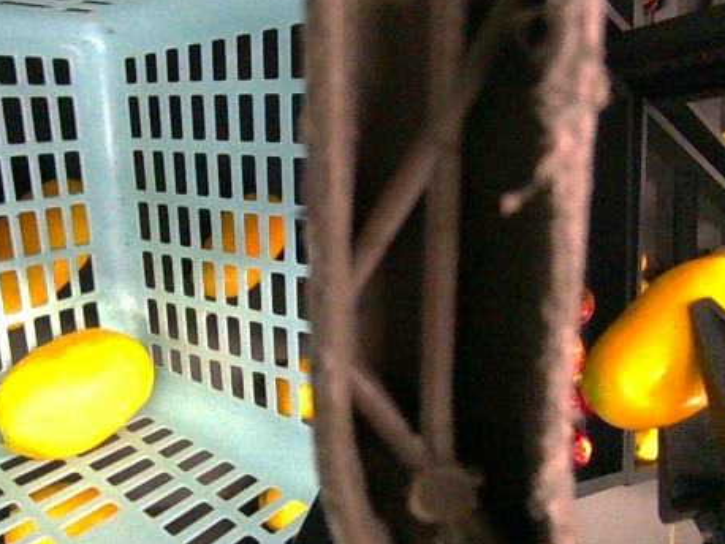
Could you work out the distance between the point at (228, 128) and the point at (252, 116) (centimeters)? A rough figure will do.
2cm

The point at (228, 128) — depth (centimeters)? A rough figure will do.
29cm

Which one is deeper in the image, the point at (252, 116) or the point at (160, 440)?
The point at (160, 440)

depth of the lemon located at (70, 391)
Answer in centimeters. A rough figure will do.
30cm

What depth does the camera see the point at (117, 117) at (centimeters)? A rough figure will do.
33cm

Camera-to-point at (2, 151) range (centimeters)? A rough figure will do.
29cm

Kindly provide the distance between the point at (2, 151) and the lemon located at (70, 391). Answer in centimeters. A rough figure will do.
12cm

